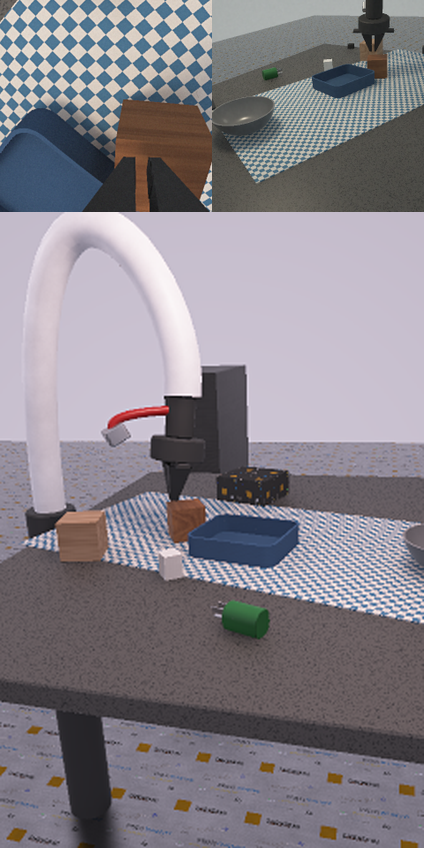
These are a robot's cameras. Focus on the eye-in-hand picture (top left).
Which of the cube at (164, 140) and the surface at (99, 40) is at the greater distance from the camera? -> The surface at (99, 40), I'd say.
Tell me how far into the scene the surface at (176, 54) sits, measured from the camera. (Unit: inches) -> Its depth is about 6.2 inches.
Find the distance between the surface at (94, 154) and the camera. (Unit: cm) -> Approximately 18.7 centimetres.
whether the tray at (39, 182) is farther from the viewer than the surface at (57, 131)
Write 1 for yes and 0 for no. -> 1
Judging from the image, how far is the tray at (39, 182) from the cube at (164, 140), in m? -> It's about 0.138 metres.
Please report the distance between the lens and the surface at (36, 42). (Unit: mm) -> The depth is 168 millimetres.
